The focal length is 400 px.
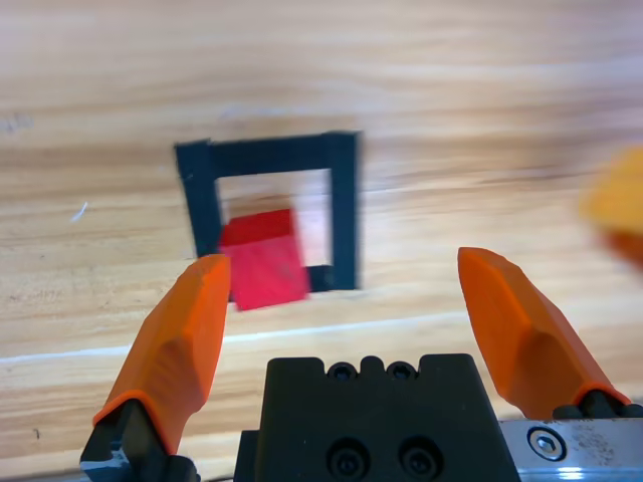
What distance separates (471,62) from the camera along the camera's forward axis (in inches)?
8.27

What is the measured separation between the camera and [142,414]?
0.080 meters

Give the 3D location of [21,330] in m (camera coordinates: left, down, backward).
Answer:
(0.191, 0.055, -0.249)

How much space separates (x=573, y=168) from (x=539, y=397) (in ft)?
0.644

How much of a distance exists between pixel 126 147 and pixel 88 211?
45 mm

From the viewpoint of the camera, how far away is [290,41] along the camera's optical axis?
197mm

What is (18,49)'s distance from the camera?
0.186 m

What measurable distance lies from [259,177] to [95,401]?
20.3 cm

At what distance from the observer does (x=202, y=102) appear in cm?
20.5

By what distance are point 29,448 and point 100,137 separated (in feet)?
0.809

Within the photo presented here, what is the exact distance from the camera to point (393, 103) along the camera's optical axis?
0.705ft

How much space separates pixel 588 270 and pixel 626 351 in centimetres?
9.8

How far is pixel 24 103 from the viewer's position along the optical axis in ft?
0.643

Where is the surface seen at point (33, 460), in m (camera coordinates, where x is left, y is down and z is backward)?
(0.217, 0.164, -0.296)

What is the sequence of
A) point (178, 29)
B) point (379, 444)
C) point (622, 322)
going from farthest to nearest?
point (622, 322) → point (178, 29) → point (379, 444)

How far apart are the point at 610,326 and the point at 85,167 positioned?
1.241 feet

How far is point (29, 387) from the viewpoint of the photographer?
0.879 feet

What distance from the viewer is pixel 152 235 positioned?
0.232m

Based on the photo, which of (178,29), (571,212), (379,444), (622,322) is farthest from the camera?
(622,322)

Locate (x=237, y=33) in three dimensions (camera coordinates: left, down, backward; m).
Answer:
(0.041, -0.104, -0.193)

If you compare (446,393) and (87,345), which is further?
(87,345)

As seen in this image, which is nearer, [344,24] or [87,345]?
[344,24]

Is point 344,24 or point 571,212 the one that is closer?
point 344,24
